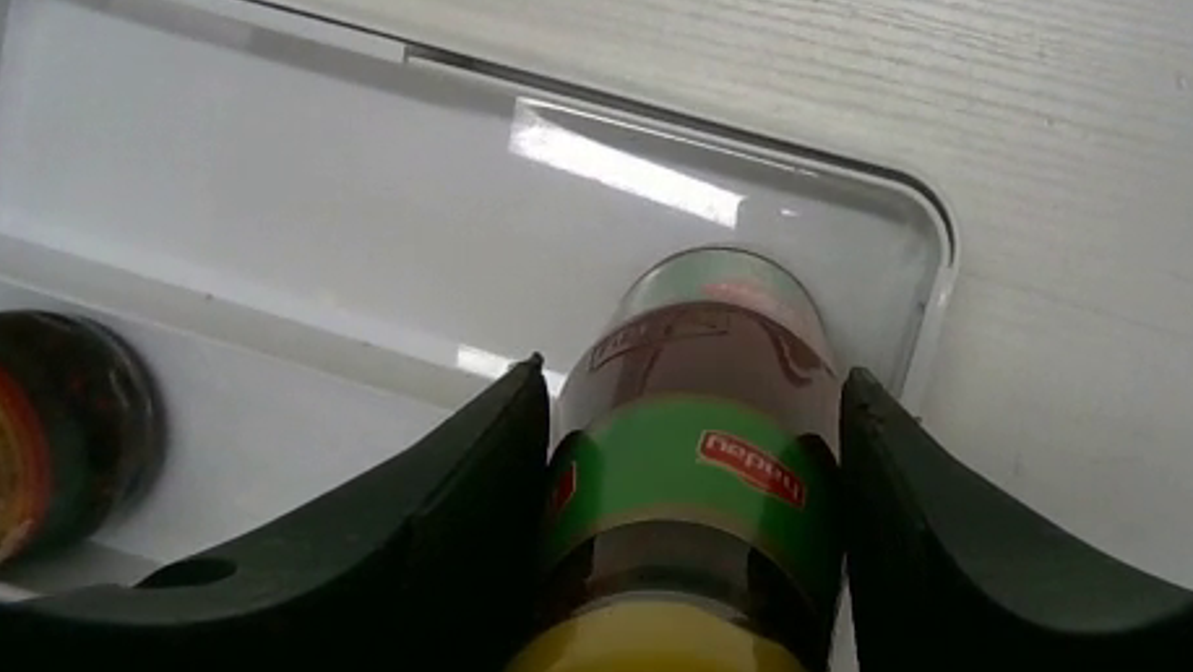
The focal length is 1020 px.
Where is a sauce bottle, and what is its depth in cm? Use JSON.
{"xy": [35, 420], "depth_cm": 24.2}
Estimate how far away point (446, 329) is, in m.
0.275
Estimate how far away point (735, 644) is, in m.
0.090
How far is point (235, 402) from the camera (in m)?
0.284
